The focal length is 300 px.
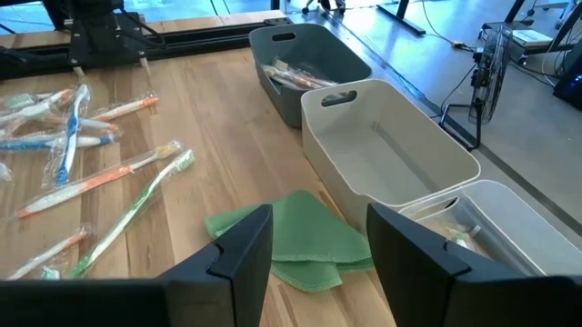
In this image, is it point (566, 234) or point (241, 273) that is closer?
point (241, 273)

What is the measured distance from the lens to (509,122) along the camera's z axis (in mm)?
1961

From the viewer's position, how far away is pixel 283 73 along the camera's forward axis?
52.0cm

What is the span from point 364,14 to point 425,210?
3291mm

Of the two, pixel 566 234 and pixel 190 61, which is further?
pixel 566 234

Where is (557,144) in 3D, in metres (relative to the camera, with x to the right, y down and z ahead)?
(1.650, -0.116, 1.836)

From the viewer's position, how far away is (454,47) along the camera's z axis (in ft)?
8.760

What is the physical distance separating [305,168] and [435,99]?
1.984 m

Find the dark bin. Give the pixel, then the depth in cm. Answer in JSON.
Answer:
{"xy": [296, 77], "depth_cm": 50.9}

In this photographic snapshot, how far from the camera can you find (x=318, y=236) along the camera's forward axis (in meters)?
0.306

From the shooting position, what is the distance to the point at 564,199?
5.029ft

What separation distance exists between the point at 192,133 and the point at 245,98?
11.5 centimetres

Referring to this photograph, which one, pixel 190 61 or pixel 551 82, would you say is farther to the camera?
pixel 551 82

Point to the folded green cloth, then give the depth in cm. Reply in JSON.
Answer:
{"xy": [305, 238], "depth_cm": 30.8}

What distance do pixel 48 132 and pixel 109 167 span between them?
0.114 metres

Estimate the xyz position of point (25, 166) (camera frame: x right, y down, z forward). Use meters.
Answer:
(-0.336, 0.004, 0.360)

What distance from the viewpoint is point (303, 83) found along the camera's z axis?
49.8 centimetres

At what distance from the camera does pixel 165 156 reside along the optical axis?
15.33 inches

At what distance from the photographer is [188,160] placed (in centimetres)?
38.2
